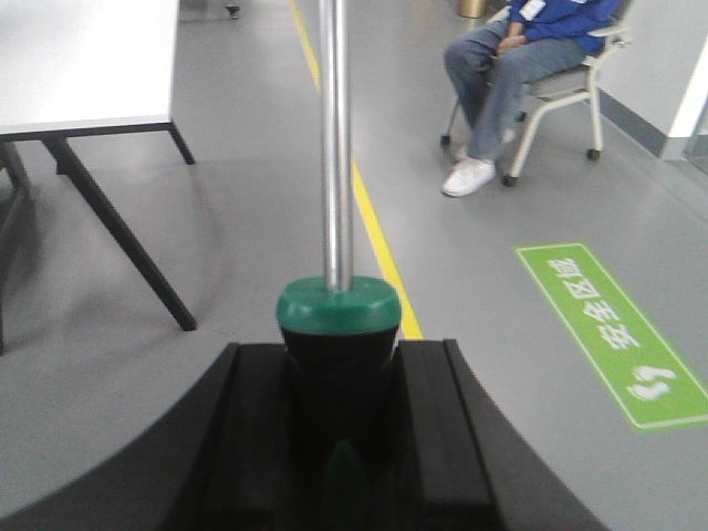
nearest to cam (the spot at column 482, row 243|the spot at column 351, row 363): spot at column 351, row 363
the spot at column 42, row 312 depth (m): 1.65
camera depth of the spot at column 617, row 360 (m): 1.56
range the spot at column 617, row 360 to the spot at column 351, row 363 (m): 1.68
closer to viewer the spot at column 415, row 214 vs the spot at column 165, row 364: spot at column 165, row 364
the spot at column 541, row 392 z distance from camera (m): 1.46
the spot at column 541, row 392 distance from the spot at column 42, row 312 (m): 1.45
